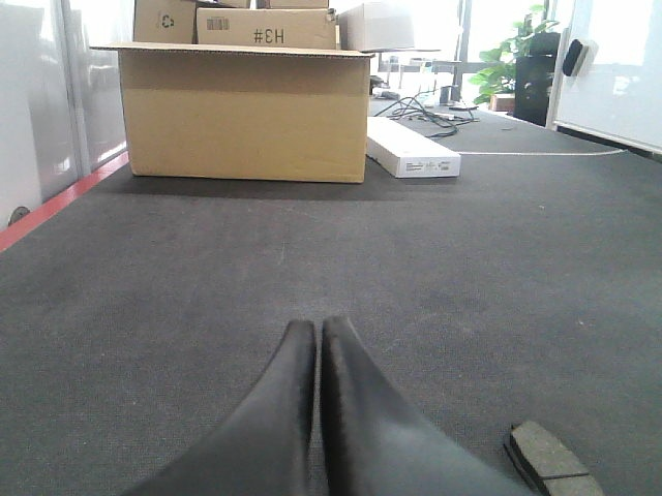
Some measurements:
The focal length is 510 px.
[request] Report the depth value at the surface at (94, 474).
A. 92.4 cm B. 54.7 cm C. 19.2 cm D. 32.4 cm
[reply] D.
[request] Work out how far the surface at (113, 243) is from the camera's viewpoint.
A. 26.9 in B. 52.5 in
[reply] A.
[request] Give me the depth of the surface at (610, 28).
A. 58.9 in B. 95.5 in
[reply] A.
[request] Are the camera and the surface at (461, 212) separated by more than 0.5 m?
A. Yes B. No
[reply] A.
